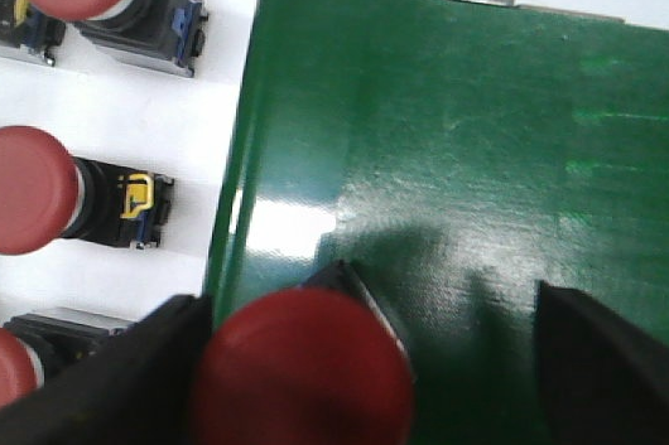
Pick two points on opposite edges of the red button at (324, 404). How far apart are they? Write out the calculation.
Real size ≈ 3.7 cm
Edge pixels: (193, 404), (413, 404)
Size in pixels = 413 - 193 = 220 px
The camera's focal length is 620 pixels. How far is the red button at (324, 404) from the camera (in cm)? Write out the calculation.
Distance = focal length * real size / size in pixels = 620 * 3.7 / 220 = 10.4 cm
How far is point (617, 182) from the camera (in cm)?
17.9
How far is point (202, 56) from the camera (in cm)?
26.1
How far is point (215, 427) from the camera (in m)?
0.10
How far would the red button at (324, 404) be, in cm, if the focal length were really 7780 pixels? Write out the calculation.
Distance = focal length * real size / size in pixels = 7780 * 3.7 / 220 = 130.8 cm
